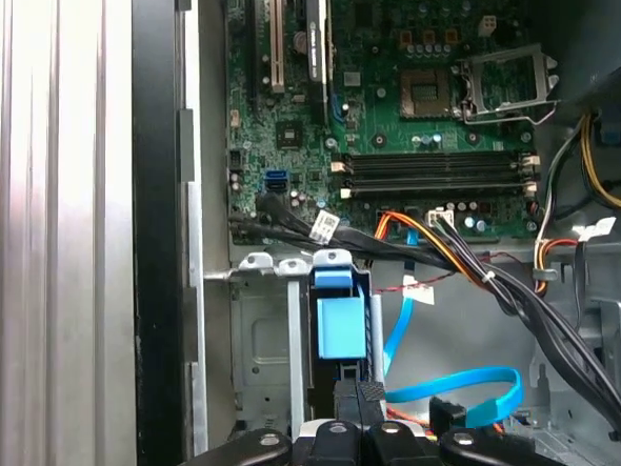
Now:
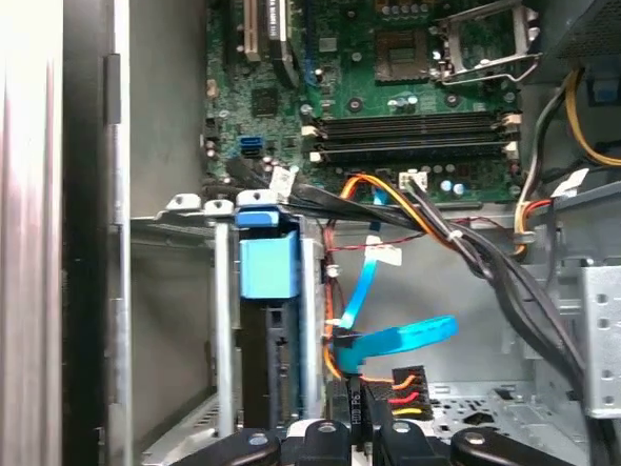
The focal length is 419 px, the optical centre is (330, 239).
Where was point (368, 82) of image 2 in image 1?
[392, 118]
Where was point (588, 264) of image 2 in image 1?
[619, 308]
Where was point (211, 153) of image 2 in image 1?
[235, 186]
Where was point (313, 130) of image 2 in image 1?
[342, 167]
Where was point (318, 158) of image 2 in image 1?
[348, 195]
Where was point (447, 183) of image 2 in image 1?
[470, 220]
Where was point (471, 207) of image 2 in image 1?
[489, 241]
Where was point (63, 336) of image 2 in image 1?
[139, 405]
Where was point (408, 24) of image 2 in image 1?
[431, 62]
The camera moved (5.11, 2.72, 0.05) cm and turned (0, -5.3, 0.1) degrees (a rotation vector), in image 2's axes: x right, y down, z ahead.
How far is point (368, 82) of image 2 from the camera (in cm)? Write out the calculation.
In image 1: (392, 118)
Lens distortion: small
Corrected for the turn = (392, 118) rotated by (0, 5.3, -0.1) degrees = (432, 116)
Shift in x = 432 - 368 = 64 px
Pixels from centre = 432 - 330 = 102 px
Depth = (focal length * move right - pixels from centre * move ahead) / shift = (419 * 5.11 - 102 * 0.05) / 64 = (2141.09 - 5.1) / 64 = 2135.99 / 64 = 33.4 cm
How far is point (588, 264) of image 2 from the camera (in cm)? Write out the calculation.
In image 1: (619, 308)
Lens distortion: small
Corrected for the turn = (619, 308) rotated by (0, 5.3, -0.1) degrees = (680, 312)
Shift in x = 680 - 588 = 92 px
Pixels from centre = 680 - 330 = 350 px
Depth = (focal length * move right - pixels from centre * move ahead) / shift = (419 * 5.11 - 350 * 0.05) / 92 = (2141.09 - 17.5) / 92 = 2123.59 / 92 = 23.1 cm
